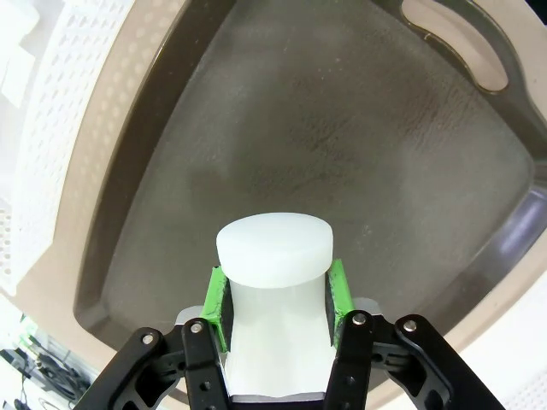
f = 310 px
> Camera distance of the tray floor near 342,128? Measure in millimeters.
around 187 millimeters
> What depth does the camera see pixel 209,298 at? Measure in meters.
around 0.122 meters
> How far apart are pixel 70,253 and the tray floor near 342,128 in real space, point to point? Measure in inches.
around 10.7 inches
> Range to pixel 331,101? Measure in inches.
around 7.1 inches
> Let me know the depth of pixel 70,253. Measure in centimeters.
around 25.9 centimeters
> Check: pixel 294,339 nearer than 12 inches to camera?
yep
